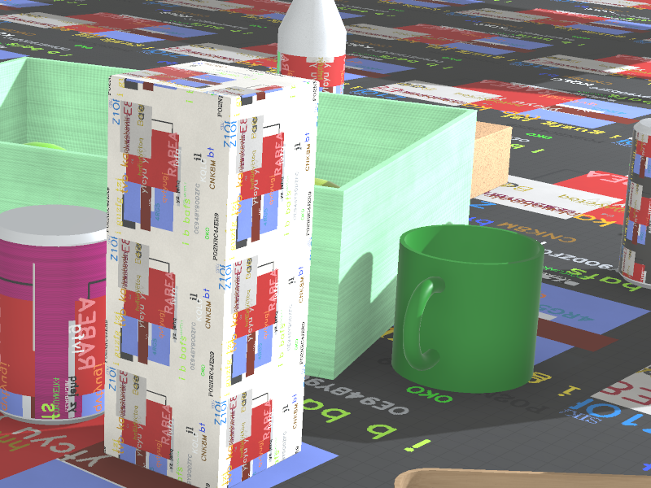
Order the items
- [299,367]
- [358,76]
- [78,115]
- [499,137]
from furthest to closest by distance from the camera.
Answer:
[358,76], [499,137], [78,115], [299,367]

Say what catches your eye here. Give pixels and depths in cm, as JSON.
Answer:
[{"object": "mug", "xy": [467, 307], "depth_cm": 93.5}, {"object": "can", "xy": [52, 313], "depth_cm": 84.7}]

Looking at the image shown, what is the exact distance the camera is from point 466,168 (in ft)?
3.914

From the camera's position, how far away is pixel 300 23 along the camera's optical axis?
1.404 metres

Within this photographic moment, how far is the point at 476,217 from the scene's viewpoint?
4.454 feet

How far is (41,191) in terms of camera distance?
100.1cm

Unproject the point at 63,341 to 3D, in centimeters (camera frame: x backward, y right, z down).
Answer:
(-85.3, -14.3, 5.3)

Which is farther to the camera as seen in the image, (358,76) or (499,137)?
(358,76)

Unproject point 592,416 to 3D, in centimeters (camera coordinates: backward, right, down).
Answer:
(-92.2, 15.8, 10.2)

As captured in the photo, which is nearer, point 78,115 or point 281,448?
point 281,448

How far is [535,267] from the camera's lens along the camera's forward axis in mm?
948

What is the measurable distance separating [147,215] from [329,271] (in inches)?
7.36

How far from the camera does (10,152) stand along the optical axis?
1.002 m

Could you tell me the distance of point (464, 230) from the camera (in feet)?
3.318

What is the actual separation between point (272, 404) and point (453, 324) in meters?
0.165

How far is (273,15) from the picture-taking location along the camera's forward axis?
8.358ft

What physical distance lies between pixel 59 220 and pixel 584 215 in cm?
64.1

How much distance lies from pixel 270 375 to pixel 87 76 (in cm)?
56.3
